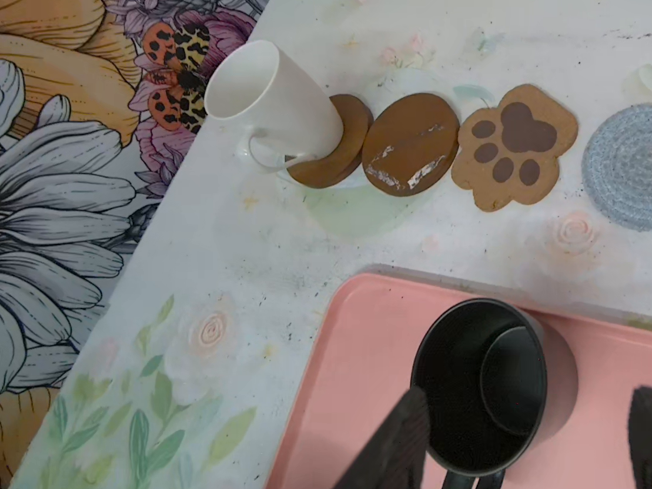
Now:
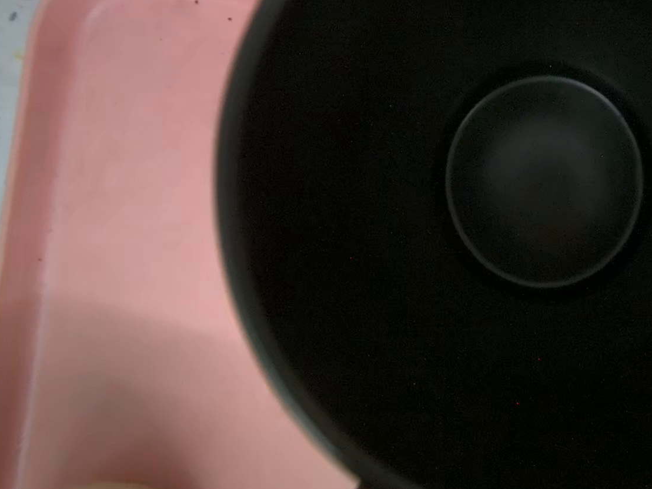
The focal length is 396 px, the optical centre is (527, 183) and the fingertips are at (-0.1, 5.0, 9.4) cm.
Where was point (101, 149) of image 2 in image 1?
[339, 356]
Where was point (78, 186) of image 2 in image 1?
[326, 374]
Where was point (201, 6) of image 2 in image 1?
[391, 291]
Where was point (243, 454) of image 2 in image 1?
out of view
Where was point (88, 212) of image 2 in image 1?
[327, 387]
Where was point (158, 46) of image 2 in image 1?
[371, 309]
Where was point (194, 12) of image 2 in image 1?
[388, 294]
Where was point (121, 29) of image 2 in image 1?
[359, 301]
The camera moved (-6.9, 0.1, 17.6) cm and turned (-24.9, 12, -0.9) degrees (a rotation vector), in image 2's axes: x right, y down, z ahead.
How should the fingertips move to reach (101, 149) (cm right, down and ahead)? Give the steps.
In image 1: (339, 356)
Lens distortion: small
Corrected for the turn = (339, 356) rotated by (24.9, -12, 0.9) degrees = (246, 179)
Shift in x = 246 - 101 = 145 px
Pixels from centre = 246 - 527 = -281 px
Depth = (focal length × move right - pixels from centre × move ahead) / shift = (396 × (-6.9) - (-281) × 17.6) / 145 = (-2732.4 - (-4945.6)) / 145 = 2213.2 / 145 = 15.3 cm
Right of the camera = (x - centre x) × depth / focal length = (101 - 527) × 15.3 / 396 = -16.5 cm
Down from the camera = (y - centre y) × depth / focal length = (149 - 183) × 15.3 / 396 = -1.3 cm
From the fingertips = (right, down, depth) - fingertips = (-16.5, -1.3, 15.3) - (-0.1, 5.0, 9.4) = (-16.4, -6.3, 5.9) cm
Is that point where the fingertips would close? no
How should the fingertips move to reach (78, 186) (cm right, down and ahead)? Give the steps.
In image 1: (326, 374)
Lens distortion: small
Corrected for the turn = (326, 374) rotated by (24.9, -12, 0.9) degrees = (235, 196)
Shift in x = 235 - 78 = 157 px
Pixels from centre = 235 - 527 = -292 px
Depth = (focal length × move right - pixels from centre × move ahead) / shift = (396 × (-6.9) - (-292) × 17.6) / 157 = (-2732.4 - (-5139.2)) / 157 = 2406.8 / 157 = 15.3 cm
Right of the camera = (x - centre x) × depth / focal length = (78 - 527) × 15.3 / 396 = -17.3 cm
Down from the camera = (y - centre y) × depth / focal length = (186 - 183) × 15.3 / 396 = 0.1 cm
From the fingertips = (right, down, depth) - fingertips = (-17.3, 0.1, 15.3) - (-0.1, 5.0, 9.4) = (-17.2, -4.9, 5.9) cm
Is that point where the fingertips would close? no
